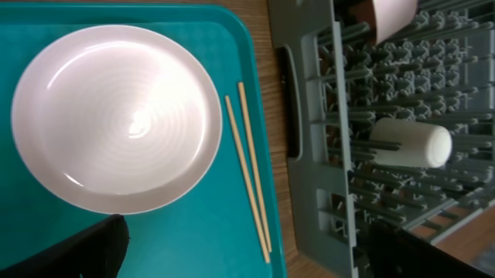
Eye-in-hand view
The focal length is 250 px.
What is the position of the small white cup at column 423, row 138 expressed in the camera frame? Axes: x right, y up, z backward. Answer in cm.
23.1, 0.2, -32.8
